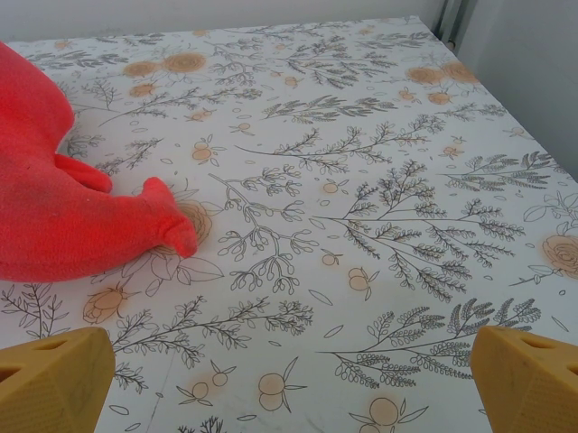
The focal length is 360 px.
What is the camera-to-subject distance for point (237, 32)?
38.2cm

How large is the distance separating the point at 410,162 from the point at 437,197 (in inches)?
1.34

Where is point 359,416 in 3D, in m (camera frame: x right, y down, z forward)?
(0.029, 0.083, 0.145)

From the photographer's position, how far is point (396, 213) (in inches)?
8.52

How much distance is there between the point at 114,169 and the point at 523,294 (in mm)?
257

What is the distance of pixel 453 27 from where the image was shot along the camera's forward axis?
41.4 centimetres

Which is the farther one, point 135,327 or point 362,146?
point 362,146

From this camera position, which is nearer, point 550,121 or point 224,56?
point 224,56

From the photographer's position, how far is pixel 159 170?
0.24m

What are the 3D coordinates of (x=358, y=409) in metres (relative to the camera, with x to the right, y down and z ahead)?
(0.029, 0.081, 0.147)

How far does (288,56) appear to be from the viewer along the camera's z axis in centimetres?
34.6

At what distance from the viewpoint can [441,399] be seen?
0.15 meters

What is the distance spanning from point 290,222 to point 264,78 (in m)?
0.17

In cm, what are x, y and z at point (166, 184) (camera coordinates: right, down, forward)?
(-8.0, -2.0, 23.1)

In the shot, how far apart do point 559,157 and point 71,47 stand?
20.12 inches

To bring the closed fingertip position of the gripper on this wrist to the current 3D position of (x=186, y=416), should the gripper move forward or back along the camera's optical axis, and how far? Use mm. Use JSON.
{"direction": "forward", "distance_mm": 51}

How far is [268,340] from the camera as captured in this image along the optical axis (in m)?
0.17

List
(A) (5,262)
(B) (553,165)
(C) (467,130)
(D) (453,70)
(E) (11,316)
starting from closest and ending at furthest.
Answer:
1. (A) (5,262)
2. (E) (11,316)
3. (B) (553,165)
4. (C) (467,130)
5. (D) (453,70)

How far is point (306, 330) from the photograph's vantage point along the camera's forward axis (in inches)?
6.64

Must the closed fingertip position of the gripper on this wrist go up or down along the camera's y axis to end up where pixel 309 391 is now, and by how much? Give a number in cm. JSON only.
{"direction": "down", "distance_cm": 4.1}

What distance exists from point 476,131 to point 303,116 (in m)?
0.13

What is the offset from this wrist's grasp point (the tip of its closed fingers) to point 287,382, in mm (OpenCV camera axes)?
(-2, 38, 60)

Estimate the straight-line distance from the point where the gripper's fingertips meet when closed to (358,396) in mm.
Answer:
76

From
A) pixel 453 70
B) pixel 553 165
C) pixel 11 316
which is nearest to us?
pixel 11 316

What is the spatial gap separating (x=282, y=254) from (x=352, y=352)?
6.3cm

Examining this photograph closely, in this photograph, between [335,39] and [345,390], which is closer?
[345,390]

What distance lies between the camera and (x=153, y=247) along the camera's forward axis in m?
0.20
